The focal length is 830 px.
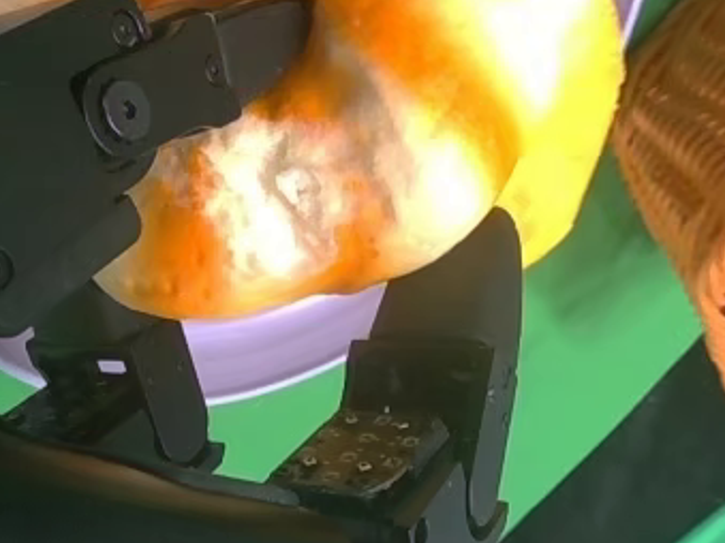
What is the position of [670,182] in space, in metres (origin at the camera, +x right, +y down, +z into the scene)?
(0.099, -0.028, 0.268)

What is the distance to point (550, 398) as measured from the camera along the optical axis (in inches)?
17.49

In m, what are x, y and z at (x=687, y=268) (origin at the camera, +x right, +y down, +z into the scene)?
(0.102, -0.001, 0.259)

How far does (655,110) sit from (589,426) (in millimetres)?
277

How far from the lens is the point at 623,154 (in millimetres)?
301

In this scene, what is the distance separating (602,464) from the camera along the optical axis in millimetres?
790

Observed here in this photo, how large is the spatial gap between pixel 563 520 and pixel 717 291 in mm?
602

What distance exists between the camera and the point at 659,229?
29.4cm

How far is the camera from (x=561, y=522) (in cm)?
79.4

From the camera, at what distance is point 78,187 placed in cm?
7.8

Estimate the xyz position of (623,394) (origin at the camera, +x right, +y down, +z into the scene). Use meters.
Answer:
(0.161, 0.076, 0.507)

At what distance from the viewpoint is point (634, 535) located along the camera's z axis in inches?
29.98

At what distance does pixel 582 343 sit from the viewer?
0.42 meters

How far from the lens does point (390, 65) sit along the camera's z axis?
105 mm
